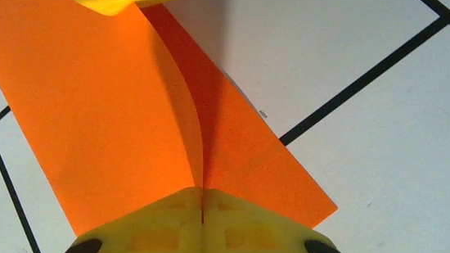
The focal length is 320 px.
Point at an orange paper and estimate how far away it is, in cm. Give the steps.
Position in the image: (129, 118)
Opposite edges: (51, 184), (203, 54)
Size in pixels = √((203 - 51)² + (184 - 54)²) = 200 px
Physical size ≈ 9.7 cm
Depth = focal length × physical size / size in pixels = 320 × 9.7 / 200 = 15.5 cm
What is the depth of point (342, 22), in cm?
12.9
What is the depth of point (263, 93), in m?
0.134
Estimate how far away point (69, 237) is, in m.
0.149
